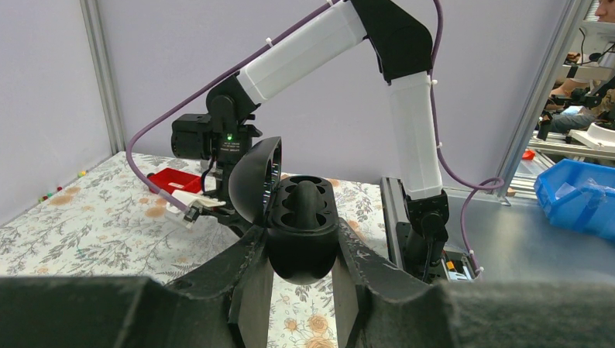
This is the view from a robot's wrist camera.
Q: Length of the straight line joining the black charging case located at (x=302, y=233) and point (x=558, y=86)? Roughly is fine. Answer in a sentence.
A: Between the black charging case located at (x=302, y=233) and point (x=558, y=86), the distance is 1.49 metres.
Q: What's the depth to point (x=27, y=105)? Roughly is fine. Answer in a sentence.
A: Relative to the camera, point (x=27, y=105) sits at a depth of 0.65 metres.
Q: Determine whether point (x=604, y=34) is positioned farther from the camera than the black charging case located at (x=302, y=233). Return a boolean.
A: True
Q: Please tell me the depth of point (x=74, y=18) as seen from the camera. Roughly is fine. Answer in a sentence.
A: The range from the camera to point (x=74, y=18) is 0.74 metres.
